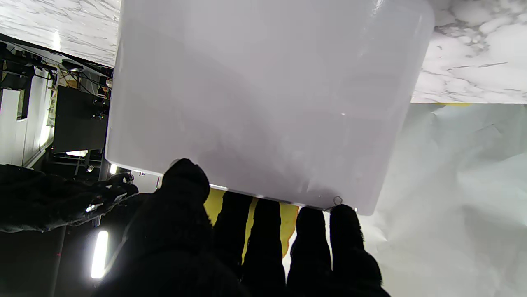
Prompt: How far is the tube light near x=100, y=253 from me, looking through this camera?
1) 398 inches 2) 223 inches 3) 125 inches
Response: 3) 125 inches

